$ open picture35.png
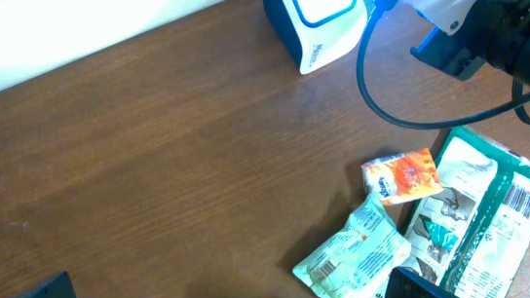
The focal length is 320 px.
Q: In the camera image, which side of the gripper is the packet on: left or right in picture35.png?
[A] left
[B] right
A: [B] right
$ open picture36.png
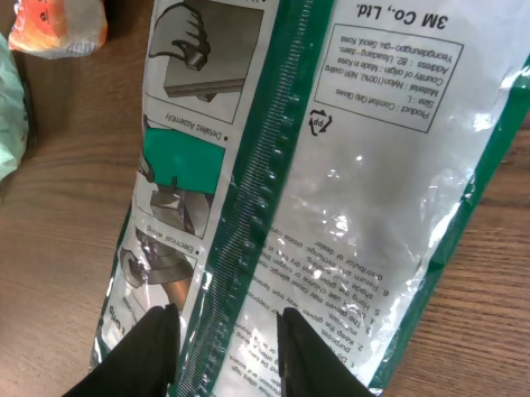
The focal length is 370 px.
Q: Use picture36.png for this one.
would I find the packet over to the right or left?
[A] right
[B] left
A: [B] left
